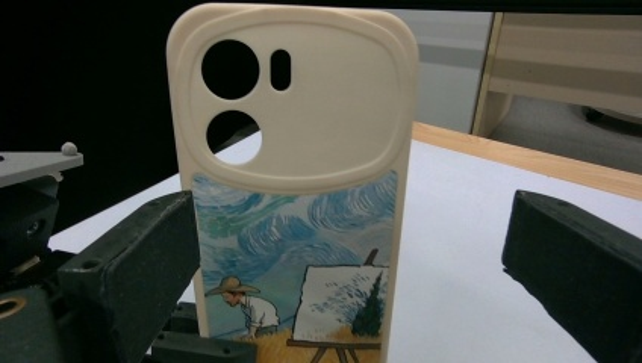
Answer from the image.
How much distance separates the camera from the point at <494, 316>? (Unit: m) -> Maybe 0.253 metres.
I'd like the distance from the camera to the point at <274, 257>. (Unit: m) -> It's roughly 0.102 metres from the lens.
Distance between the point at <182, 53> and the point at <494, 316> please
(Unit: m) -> Around 0.277 metres.
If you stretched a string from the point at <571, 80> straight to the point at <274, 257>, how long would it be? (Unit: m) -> The distance is about 1.486 metres.
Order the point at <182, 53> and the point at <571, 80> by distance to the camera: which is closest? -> The point at <182, 53> is nearer.
